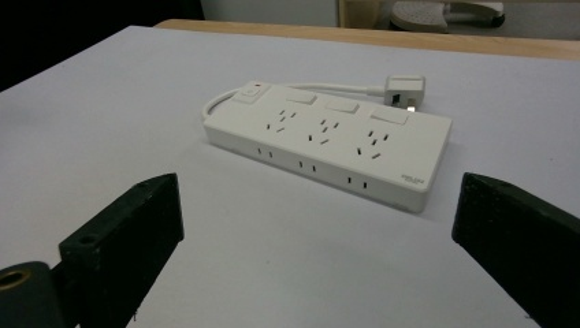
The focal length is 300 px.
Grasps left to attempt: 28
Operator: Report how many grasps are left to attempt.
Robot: There are 28 grasps left to attempt.
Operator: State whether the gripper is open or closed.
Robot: It's open.
Operator: Tell me how far into the scene the spot located at (328, 140) sits, measured from the camera.
Robot: 247 mm from the camera.
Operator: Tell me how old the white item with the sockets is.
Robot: I can't tell its age from the photo.
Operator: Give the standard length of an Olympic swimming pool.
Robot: An Olympic swimming pool is 50 metres long.
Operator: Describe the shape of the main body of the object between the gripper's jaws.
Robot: A long, flat rectangular block.
